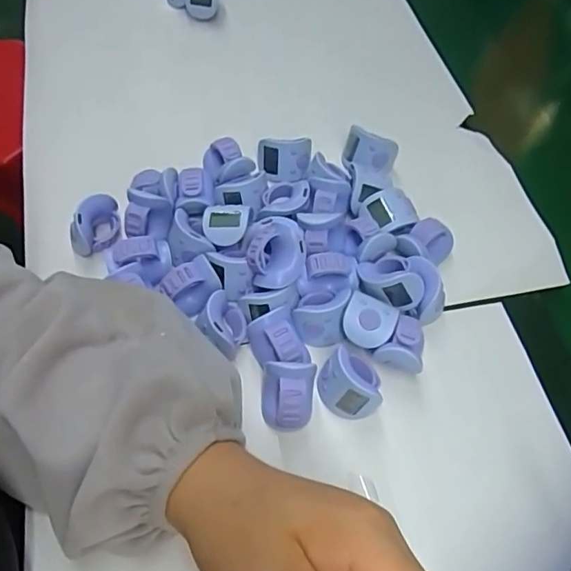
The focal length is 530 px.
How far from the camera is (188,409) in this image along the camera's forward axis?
22.0 cm

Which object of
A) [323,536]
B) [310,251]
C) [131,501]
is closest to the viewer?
[323,536]

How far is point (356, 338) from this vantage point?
31.5 cm

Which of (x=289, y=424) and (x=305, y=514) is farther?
(x=289, y=424)

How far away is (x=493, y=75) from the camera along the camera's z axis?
1.792 m

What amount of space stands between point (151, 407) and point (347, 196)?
0.214 meters

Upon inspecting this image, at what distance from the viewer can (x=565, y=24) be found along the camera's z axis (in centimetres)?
155.3

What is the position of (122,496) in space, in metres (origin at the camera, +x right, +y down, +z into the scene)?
(-0.067, 0.087, 0.211)

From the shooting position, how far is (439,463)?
1.031ft

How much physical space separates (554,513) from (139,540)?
0.230 meters

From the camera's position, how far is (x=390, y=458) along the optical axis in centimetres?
31.0

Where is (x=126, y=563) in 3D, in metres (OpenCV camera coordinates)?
(-0.082, 0.143, 0.261)

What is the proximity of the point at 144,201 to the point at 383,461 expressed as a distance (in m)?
0.221

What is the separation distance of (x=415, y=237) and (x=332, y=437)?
142mm

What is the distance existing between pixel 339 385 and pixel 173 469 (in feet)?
0.392

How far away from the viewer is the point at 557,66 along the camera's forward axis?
5.476 feet

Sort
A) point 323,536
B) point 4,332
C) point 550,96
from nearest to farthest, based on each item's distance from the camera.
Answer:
point 323,536 → point 4,332 → point 550,96

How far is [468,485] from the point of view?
0.311 meters

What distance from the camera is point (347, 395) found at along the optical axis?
30.0 cm

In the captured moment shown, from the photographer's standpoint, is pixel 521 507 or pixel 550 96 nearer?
pixel 521 507

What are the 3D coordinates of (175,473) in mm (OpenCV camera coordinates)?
(-45, 78, 213)

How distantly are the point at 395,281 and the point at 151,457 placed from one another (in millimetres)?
179
